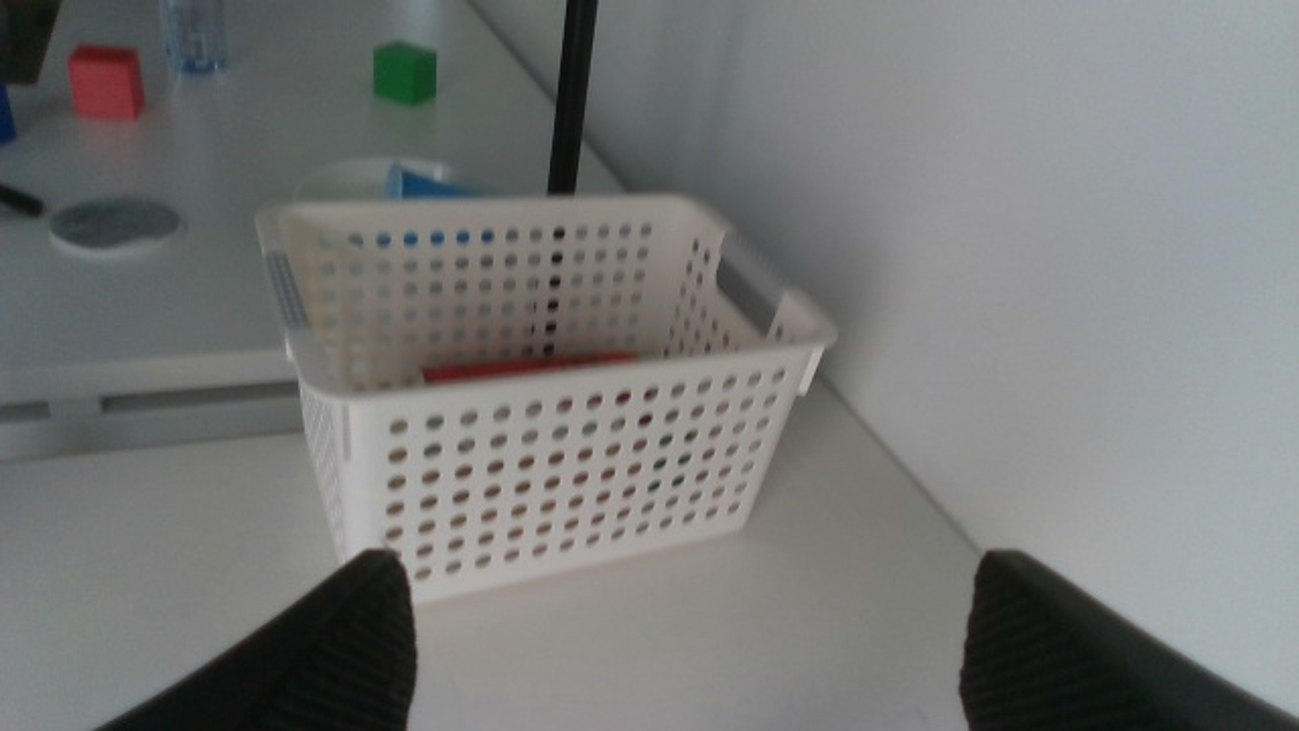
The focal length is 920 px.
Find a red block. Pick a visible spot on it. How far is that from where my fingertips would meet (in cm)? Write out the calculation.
Where the fingertips would meet: at (700, 608), depth ≈ 11.9 cm
Red block: at (106, 80), depth ≈ 84.2 cm
Ahead = object depth − fingertip depth = 84.2 − 11.9 = 72.3 cm
Right of the fingertips ≈ -50.2 cm
Down from the fingertips ≈ -29.0 cm
Straight-line distance = √(ahead² + right² + down²) = √(72.3² + (-50.2)² + (-29.0)²) = 92.7 cm
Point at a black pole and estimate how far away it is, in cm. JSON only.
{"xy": [575, 92], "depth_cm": 56.9}
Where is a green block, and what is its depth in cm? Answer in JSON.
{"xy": [404, 72], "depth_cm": 100.1}
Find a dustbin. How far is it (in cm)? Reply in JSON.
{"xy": [549, 447], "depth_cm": 44.0}
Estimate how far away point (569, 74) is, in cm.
56.3
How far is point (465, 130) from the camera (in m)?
1.009
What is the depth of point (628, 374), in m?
0.429
